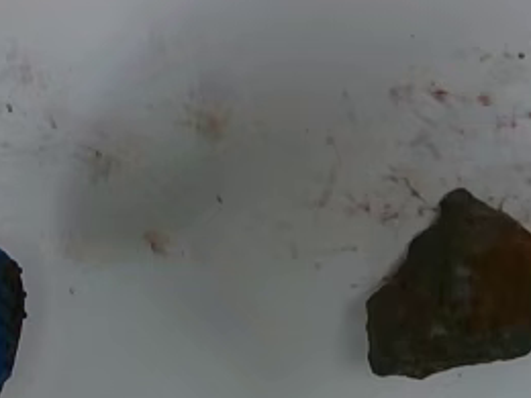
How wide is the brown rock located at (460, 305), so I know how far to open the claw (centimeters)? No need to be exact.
~2 centimeters
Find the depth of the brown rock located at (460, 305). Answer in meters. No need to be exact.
~0.11 meters
